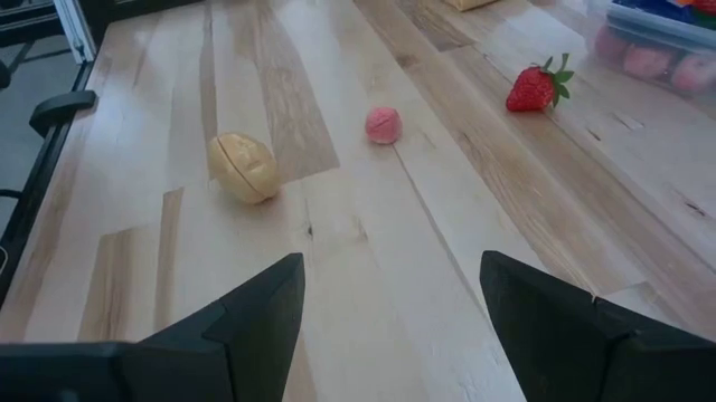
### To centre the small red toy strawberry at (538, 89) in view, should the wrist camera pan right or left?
right

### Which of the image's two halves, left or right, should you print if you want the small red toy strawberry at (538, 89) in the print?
right

